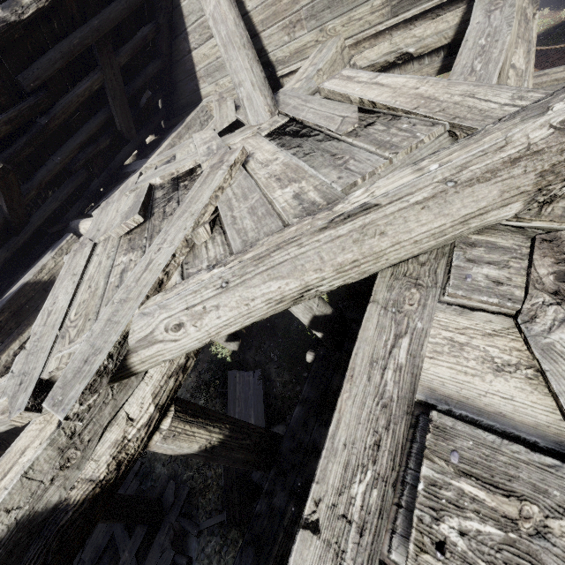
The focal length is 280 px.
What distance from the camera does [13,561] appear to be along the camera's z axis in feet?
6.75

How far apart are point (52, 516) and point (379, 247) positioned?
10.3ft

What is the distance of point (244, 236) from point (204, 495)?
8.86 m

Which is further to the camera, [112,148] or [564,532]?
[112,148]

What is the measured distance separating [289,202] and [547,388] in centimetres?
162

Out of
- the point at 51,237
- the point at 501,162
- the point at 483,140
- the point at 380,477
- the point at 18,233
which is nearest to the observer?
the point at 380,477

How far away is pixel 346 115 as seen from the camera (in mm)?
2566

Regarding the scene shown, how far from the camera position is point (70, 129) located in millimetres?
5555

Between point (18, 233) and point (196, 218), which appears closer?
point (196, 218)

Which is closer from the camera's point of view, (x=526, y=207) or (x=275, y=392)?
(x=526, y=207)

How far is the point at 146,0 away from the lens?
18.5ft

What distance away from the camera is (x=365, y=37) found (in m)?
4.94

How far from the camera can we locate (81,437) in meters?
2.32

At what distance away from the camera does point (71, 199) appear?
6652 mm

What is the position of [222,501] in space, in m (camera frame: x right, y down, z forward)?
(-1.60, 5.91, 7.61)

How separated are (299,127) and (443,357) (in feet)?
8.82

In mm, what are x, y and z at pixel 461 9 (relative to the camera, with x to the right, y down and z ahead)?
(2660, -4065, 4203)

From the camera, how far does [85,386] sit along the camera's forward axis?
1595 mm

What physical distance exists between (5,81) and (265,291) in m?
5.57

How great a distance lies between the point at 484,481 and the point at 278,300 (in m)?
1.05

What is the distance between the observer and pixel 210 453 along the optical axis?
330 centimetres

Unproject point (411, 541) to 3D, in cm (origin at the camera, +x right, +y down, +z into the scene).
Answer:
(38, 76, 83)

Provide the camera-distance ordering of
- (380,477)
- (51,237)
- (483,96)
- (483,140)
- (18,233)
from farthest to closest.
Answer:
(51,237) → (18,233) → (483,96) → (483,140) → (380,477)
